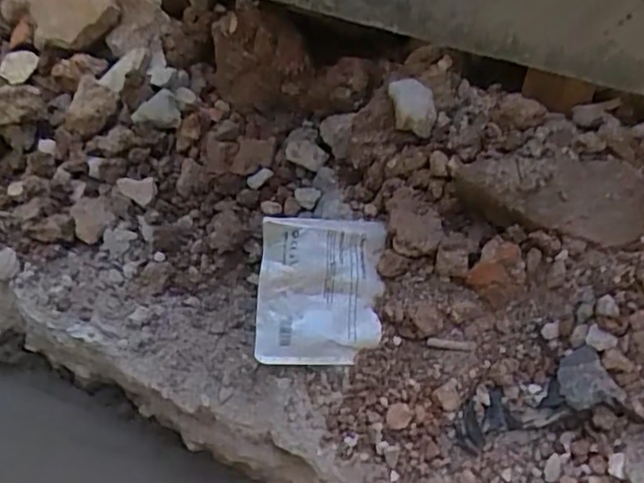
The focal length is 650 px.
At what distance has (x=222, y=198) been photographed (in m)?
0.58

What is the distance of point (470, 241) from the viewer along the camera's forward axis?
0.47m

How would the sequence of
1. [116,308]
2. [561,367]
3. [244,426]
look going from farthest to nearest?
[116,308]
[244,426]
[561,367]

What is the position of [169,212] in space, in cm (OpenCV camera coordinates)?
(-13.6, -2.6, 57.8)

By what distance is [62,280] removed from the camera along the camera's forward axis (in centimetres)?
56.3

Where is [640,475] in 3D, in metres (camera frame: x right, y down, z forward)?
(0.205, 0.151, 0.418)

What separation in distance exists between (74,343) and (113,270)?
70 millimetres

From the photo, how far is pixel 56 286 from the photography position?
0.56 meters

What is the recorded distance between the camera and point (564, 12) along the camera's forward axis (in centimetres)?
44.2

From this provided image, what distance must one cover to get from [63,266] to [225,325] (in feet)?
0.53

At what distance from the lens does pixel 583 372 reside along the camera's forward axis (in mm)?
432

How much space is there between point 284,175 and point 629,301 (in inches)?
11.48

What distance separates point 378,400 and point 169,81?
1.163 ft

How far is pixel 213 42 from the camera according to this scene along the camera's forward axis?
58.6cm

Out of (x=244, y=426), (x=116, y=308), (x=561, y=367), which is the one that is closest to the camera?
(x=561, y=367)

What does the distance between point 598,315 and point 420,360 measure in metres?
0.13

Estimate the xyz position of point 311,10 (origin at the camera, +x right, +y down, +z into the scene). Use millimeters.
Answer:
(-8, -187, 523)

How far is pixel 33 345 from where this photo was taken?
57.2 centimetres

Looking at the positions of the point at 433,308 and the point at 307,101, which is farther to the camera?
the point at 307,101

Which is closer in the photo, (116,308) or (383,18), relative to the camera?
(383,18)

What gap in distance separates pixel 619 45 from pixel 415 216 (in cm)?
18.0

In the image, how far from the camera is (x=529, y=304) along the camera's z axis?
463mm
